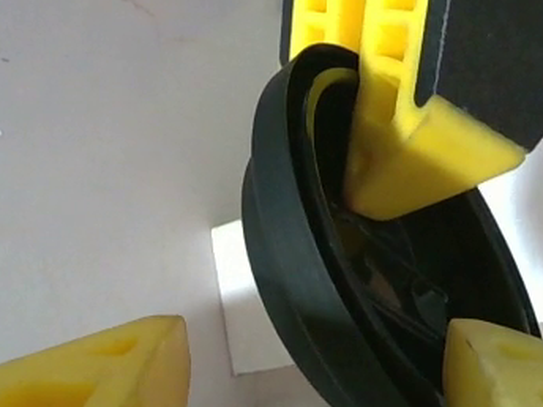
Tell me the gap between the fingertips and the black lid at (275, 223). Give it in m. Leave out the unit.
0.020
